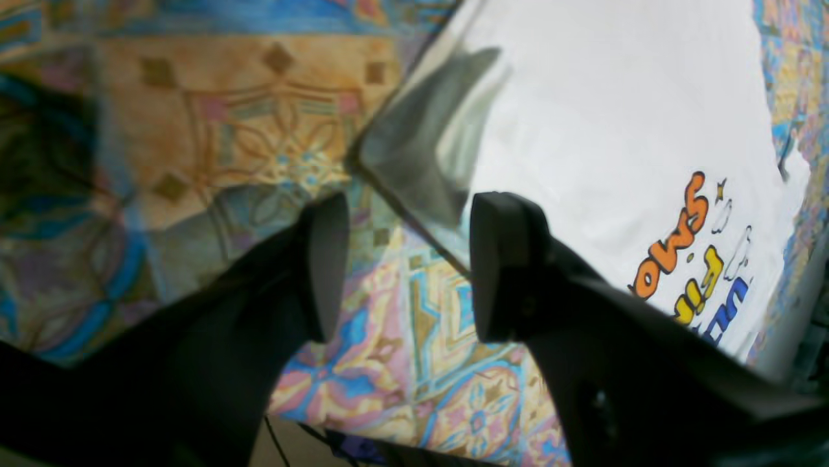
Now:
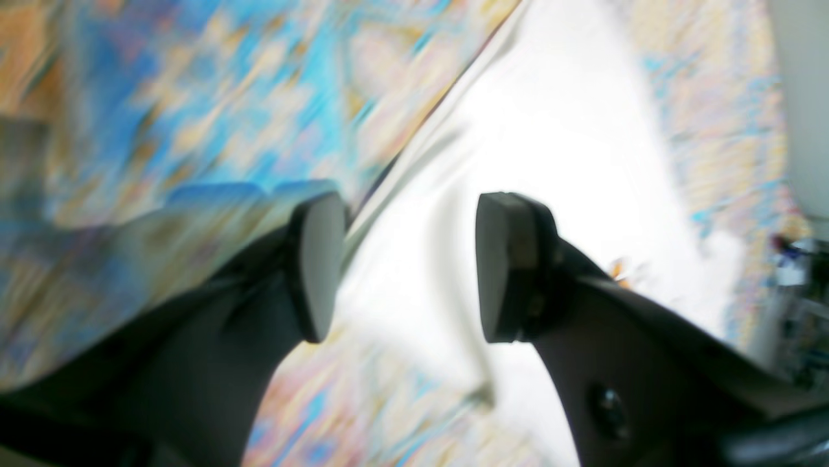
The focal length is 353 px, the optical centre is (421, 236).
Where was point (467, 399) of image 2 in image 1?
hidden
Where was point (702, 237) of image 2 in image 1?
[782, 155]
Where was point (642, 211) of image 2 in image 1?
[725, 116]
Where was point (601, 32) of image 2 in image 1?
out of view
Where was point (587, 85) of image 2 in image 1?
out of view
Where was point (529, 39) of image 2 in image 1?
out of view
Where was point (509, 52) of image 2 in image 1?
out of view
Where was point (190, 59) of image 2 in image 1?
out of view
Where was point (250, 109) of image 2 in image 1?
out of view
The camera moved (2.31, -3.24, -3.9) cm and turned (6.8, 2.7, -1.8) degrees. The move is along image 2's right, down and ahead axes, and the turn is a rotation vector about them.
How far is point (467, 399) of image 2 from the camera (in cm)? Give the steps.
Match in image 1: hidden, so can't triangulate
Depth by eye ~ 25.6 cm
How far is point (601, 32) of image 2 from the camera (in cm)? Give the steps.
Match in image 1: out of view, so can't triangulate
Depth by eye ~ 26.9 cm
